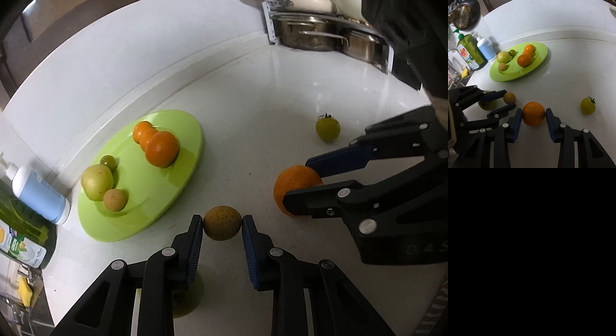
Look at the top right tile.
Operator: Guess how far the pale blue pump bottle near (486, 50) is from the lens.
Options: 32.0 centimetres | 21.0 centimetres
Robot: 32.0 centimetres
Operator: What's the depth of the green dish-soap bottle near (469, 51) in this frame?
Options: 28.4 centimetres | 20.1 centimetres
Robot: 28.4 centimetres
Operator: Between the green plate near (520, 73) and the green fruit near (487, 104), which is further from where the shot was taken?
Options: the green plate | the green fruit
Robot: the green plate
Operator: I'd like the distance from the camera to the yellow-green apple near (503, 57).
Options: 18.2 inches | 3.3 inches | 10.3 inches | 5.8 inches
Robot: 10.3 inches
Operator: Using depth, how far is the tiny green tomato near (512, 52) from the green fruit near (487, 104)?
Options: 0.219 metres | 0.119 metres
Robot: 0.219 metres
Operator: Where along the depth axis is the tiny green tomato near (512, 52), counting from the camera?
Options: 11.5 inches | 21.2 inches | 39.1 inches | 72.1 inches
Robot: 11.5 inches
